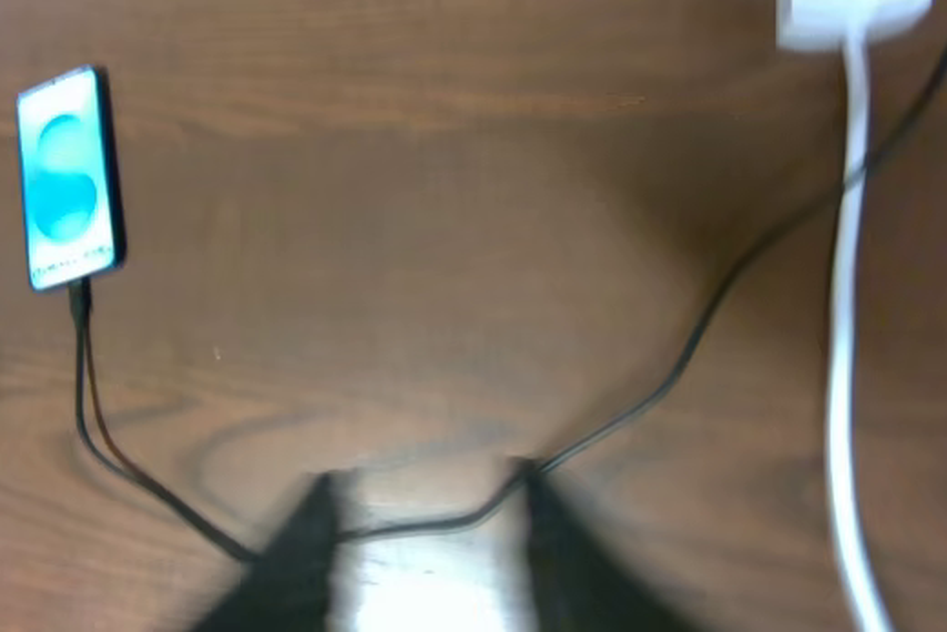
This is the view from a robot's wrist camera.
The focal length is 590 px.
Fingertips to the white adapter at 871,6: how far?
36 cm

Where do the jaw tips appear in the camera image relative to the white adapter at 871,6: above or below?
below

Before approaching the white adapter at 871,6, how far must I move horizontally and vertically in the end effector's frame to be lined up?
right 23 cm; up 8 cm

